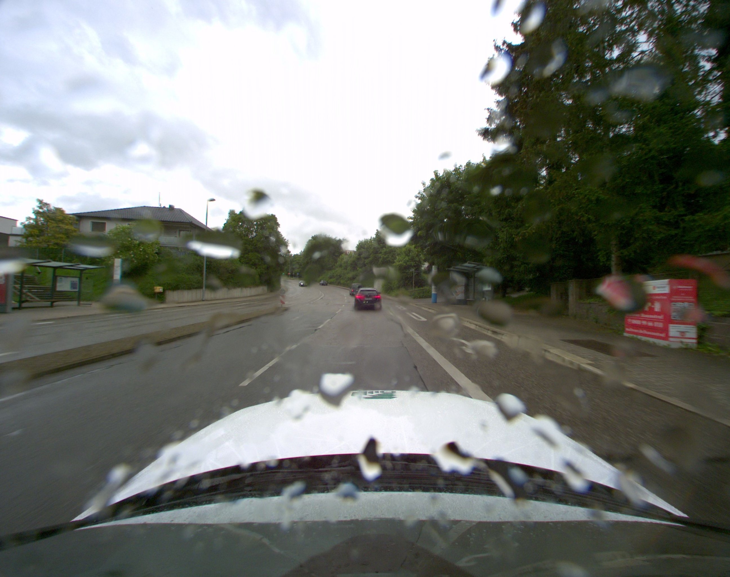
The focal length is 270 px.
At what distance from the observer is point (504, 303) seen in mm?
20130

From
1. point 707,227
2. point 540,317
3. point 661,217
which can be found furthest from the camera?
point 540,317

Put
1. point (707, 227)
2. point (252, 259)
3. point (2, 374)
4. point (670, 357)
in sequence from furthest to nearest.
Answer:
point (252, 259) → point (707, 227) → point (670, 357) → point (2, 374)

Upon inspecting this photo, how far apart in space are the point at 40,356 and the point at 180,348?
119 inches

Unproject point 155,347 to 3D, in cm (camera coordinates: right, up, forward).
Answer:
(-553, -154, 706)

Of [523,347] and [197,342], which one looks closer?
[523,347]

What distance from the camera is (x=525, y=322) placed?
10840 millimetres

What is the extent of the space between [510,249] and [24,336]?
2033 centimetres

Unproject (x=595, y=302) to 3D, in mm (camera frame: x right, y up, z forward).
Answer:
(8955, -598, 10865)

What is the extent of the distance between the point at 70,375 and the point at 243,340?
3.60 metres

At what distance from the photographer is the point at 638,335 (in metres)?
7.46

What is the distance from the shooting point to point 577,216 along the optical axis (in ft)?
32.0

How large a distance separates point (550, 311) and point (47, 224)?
1979 inches

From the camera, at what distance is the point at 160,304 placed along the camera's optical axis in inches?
929

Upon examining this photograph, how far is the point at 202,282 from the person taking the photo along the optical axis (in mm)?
27719

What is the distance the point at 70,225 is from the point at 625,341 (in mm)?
50627

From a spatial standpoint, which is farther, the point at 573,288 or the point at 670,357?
the point at 573,288

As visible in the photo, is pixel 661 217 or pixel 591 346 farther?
pixel 661 217

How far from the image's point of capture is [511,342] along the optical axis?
7603 mm

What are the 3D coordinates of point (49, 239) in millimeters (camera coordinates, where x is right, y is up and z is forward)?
(-35849, 5281, 30599)

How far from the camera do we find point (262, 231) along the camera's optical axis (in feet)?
145

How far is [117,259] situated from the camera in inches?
926

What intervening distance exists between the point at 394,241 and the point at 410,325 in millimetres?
50811
